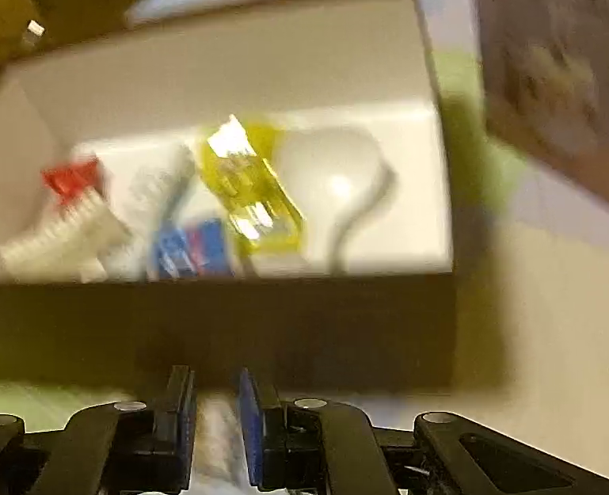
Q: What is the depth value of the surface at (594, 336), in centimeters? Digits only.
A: 31.0
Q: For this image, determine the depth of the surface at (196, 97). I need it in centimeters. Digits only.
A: 47.0
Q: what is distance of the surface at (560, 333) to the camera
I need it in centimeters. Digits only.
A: 31.7
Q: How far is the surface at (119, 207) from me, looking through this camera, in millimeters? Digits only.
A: 461
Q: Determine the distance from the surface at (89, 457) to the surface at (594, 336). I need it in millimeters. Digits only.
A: 308
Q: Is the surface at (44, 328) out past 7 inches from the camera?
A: yep
